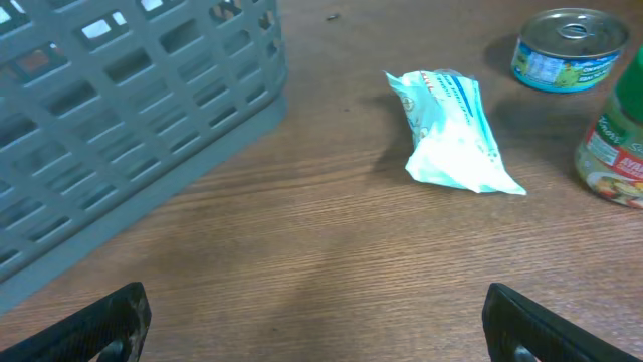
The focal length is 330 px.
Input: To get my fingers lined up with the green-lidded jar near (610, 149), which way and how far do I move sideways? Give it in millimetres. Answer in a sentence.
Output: The left-right offset of the green-lidded jar near (610, 149) with respect to the end effector is 170 mm right.
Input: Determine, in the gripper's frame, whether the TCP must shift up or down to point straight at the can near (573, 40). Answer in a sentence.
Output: In the gripper's own frame, the vertical direction toward the can near (573, 40) is up.
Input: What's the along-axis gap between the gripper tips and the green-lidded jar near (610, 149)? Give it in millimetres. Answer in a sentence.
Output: Along the tool axis, the green-lidded jar near (610, 149) sits beyond the tool tip by 109 mm.
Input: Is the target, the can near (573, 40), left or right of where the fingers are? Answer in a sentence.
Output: The can near (573, 40) is positioned to the gripper's right.
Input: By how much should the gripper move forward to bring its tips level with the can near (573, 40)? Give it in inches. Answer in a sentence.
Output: In the gripper's forward direction, the gap from the tips to the can near (573, 40) measures 8.5 in.
